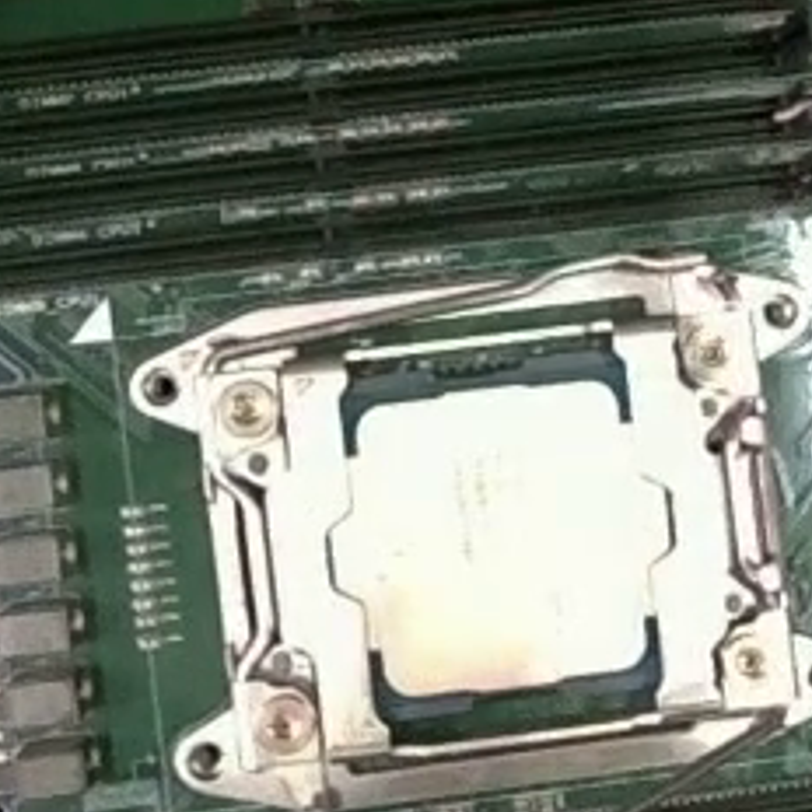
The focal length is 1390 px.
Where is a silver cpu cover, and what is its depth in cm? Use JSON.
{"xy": [495, 509], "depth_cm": 20.2}
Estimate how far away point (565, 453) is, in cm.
20.2
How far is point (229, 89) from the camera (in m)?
0.21
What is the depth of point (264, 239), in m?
0.21
